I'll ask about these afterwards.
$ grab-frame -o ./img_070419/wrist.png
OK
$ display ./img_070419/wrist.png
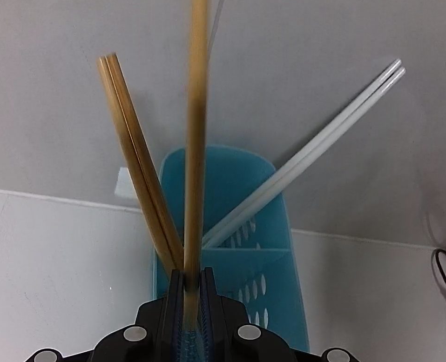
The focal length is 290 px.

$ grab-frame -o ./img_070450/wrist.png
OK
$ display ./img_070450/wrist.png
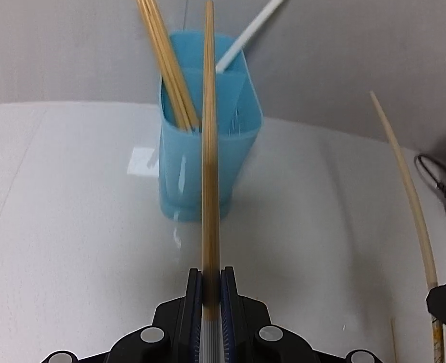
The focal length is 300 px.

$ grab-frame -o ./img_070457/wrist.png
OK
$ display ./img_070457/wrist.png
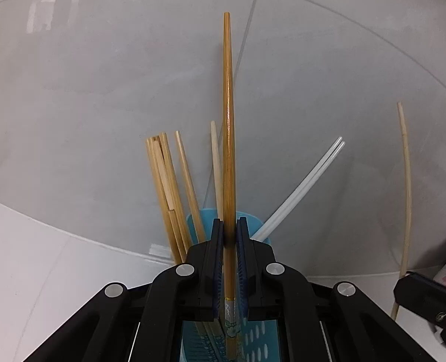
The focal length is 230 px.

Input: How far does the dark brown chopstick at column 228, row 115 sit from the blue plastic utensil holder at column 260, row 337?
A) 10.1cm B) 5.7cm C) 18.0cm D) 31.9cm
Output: C
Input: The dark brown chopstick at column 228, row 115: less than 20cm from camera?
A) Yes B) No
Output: A
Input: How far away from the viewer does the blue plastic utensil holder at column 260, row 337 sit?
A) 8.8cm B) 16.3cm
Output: B
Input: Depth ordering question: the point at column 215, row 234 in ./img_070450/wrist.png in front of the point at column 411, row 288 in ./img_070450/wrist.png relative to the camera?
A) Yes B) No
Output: A
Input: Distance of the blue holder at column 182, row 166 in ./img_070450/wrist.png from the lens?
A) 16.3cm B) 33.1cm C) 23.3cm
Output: C
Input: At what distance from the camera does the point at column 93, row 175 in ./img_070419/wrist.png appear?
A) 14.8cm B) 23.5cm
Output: B
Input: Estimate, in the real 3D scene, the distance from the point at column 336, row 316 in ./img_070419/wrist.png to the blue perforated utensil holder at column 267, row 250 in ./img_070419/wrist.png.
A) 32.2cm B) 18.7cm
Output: B
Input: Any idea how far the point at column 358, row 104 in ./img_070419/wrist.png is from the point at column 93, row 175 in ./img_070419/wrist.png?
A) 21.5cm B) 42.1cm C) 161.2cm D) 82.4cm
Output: A
